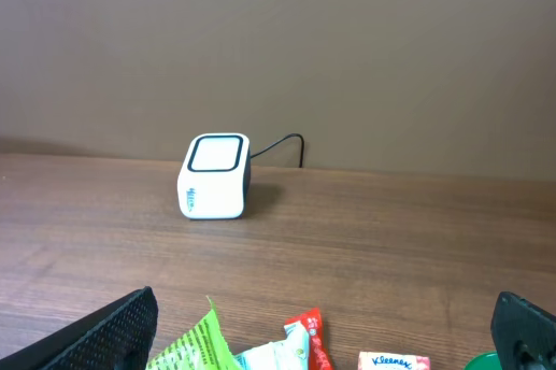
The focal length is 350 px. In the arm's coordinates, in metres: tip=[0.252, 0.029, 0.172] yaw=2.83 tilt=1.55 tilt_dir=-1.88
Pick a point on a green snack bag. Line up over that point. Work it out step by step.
Green snack bag: pixel (197, 354)
Where the gripper would land: below the image
Error right in the image ≈ -0.093 m
Error up in the image ≈ 0.100 m
Image right, in the arm's axes = (cos(yaw), sin(yaw)) = (cos(2.83), sin(2.83)) = (-0.952, 0.307)
Image up, in the arm's axes = (-sin(yaw), cos(yaw)) = (-0.307, -0.952)
Move = error right × image right + error up × image up = -0.093 × (-0.952, 0.307) + 0.100 × (-0.307, -0.952) = (0.058, -0.124) m
Target = tip + move = (0.252, 0.029) + (0.058, -0.124) = (0.310, -0.095) m
Length of the move = √(0.058² + (-0.124)²) = 0.137 m
Lined up already (within 0.02 m)? 0.137 ≥ 0.02, so no
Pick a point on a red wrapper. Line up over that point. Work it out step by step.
Red wrapper: pixel (310, 318)
Where the gripper would land: below the image
Error right in the image ≈ -0.014 m
Error up in the image ≈ 0.150 m
Image right, in the arm's axes = (cos(yaw), sin(yaw)) = (cos(2.83), sin(2.83)) = (-0.952, 0.307)
Image up, in the arm's axes = (-sin(yaw), cos(yaw)) = (-0.307, -0.952)
Move = error right × image right + error up × image up = -0.014 × (-0.952, 0.307) + 0.150 × (-0.307, -0.952) = (-0.033, -0.147) m
Target = tip + move = (0.252, 0.029) + (-0.033, -0.147) = (0.219, -0.118) m
Length of the move = √((-0.033)² + (-0.147)²) = 0.151 m
Lined up already (within 0.02 m)? 0.151 ≥ 0.02, so no
